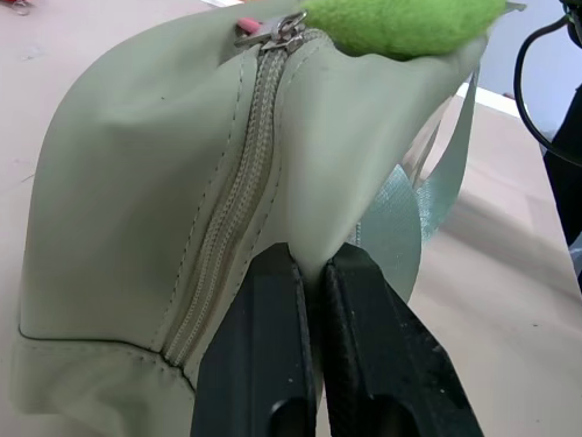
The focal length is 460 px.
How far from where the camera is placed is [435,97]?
0.114 metres

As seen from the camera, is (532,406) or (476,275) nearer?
(532,406)

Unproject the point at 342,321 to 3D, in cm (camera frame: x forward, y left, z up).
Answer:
(6.8, -0.8, -1.5)

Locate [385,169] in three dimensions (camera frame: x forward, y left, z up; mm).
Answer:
(96, -19, 10)

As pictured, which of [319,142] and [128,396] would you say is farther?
[128,396]

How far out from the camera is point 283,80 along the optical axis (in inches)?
4.17

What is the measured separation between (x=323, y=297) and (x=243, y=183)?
0.040 m

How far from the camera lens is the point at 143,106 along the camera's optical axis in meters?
0.118

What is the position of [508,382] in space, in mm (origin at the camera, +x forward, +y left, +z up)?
(263, -123, -93)

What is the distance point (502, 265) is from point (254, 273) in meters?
0.333

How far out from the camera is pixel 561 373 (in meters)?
0.281

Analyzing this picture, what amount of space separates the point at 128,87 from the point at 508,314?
0.287 m

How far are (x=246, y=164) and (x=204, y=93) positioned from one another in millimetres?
21

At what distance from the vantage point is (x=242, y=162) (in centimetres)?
10.8

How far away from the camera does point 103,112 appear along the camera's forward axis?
11.8 centimetres

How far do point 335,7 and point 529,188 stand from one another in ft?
1.495

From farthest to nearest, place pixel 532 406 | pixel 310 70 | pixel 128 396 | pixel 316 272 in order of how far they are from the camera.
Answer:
pixel 532 406
pixel 128 396
pixel 310 70
pixel 316 272

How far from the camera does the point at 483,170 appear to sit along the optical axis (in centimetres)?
51.0

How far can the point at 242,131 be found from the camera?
0.107m

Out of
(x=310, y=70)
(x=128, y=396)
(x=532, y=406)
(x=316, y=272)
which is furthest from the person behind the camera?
(x=532, y=406)

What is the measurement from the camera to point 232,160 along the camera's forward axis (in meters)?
0.109

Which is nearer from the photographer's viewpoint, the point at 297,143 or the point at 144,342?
the point at 297,143

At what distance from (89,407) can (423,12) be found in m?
0.150
